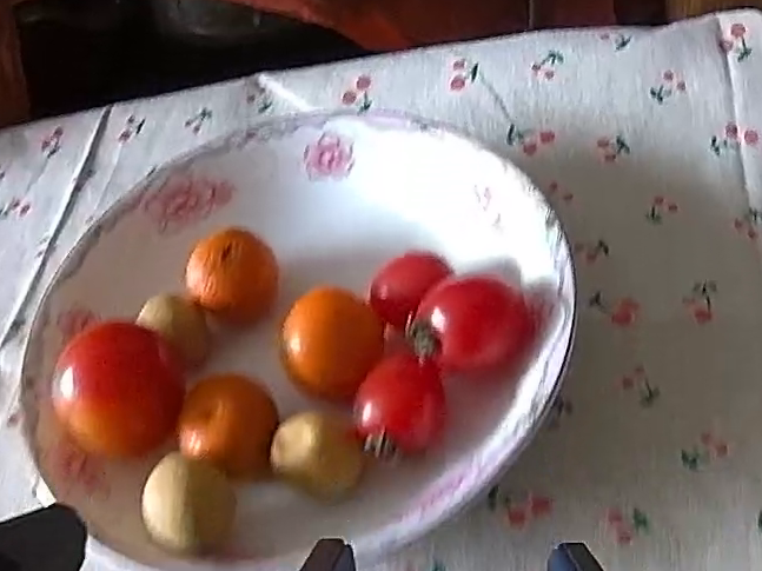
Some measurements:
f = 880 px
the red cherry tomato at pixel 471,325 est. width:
3.5cm
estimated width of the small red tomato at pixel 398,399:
2.7cm
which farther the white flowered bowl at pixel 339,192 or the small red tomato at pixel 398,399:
The white flowered bowl
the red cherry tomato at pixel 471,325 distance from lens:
25.4cm
